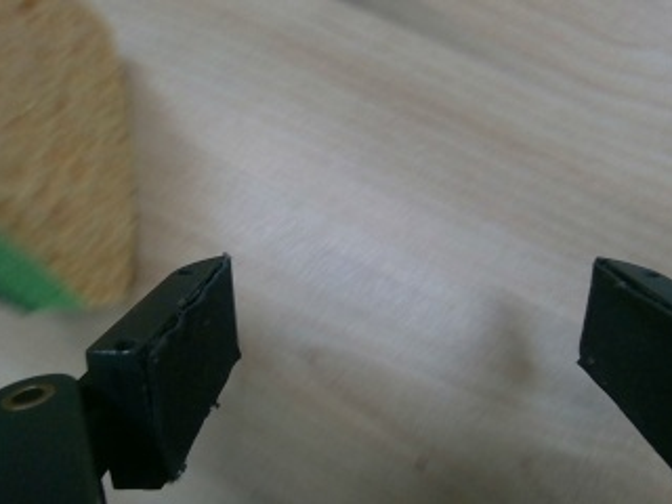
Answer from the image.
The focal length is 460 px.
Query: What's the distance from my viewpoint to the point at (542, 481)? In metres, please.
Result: 0.108 metres
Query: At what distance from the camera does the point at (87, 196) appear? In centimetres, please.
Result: 12.1 centimetres
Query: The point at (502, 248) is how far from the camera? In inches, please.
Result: 4.8 inches
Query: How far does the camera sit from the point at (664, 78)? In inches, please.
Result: 5.3 inches
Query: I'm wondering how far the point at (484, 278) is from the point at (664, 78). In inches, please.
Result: 3.5 inches
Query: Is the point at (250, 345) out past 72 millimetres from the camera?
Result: yes
